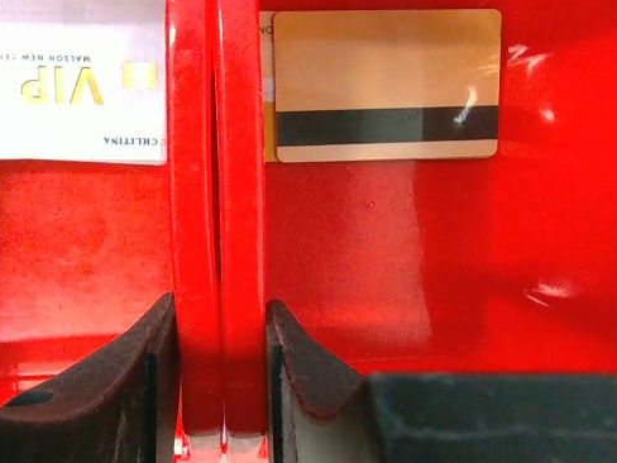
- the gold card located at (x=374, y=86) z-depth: 19 centimeters
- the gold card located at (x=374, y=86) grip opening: 5 centimeters
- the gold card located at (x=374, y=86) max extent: 8 centimeters
